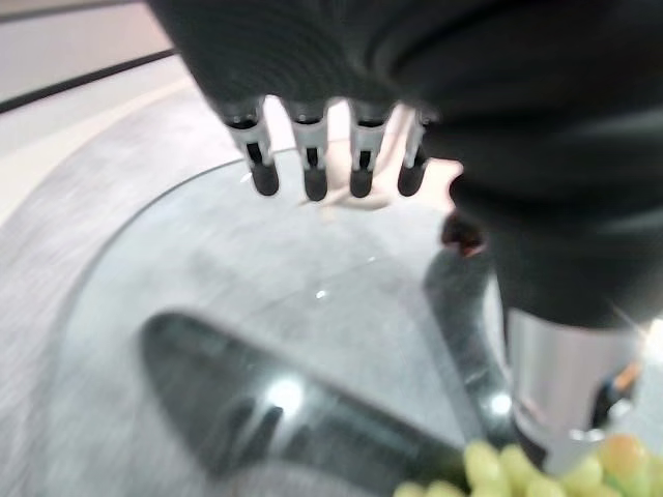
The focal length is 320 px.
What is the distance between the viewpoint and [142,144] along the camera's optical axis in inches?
37.58

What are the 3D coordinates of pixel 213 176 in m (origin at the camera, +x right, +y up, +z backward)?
(-0.133, 0.094, -0.345)

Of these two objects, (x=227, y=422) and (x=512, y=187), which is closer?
(x=512, y=187)

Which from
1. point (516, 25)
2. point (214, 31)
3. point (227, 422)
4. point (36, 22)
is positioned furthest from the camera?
point (36, 22)

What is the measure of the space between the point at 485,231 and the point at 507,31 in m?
0.03

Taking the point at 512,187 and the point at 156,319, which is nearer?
the point at 512,187

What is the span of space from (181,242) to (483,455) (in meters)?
0.28

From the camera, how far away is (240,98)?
0.265 ft

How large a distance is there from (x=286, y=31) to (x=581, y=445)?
101mm

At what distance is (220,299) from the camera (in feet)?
0.88

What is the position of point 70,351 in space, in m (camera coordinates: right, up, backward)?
(-0.185, -0.061, -0.222)

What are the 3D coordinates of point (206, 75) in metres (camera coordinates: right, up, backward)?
(-0.029, 0.042, -0.072)

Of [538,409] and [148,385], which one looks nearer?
[538,409]

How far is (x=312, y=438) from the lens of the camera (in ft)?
0.72

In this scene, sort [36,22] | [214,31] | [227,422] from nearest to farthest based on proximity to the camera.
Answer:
[214,31]
[227,422]
[36,22]

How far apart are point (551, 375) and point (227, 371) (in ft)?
0.73

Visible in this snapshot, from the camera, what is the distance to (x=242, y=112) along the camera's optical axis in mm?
89

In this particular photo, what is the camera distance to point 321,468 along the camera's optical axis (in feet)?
0.69

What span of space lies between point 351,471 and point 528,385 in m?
0.19

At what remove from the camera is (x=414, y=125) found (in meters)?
0.11

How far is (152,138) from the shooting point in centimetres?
98.5

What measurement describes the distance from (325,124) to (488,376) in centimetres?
25.8

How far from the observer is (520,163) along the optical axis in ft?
0.16
